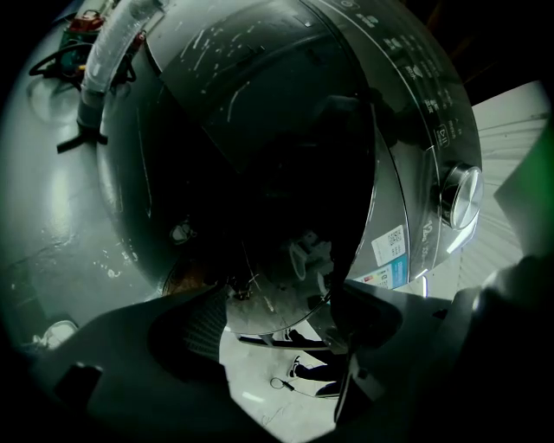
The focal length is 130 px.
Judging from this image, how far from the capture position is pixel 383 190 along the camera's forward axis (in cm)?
8.0

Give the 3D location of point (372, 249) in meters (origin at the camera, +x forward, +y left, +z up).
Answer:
(0.103, -0.086, -0.027)

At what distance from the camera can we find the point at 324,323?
0.368 meters

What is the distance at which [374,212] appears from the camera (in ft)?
0.291

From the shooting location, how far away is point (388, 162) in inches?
2.80

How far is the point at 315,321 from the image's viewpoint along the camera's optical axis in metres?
0.377

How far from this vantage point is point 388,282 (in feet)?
0.396

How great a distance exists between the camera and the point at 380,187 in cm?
8.0

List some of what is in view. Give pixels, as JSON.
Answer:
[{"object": "round dark glass door", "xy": [259, 156]}]

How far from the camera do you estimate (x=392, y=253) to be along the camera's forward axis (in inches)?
3.98

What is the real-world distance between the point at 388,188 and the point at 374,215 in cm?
2.4

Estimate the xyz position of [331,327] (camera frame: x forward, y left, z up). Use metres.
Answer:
(0.366, -0.187, -0.378)
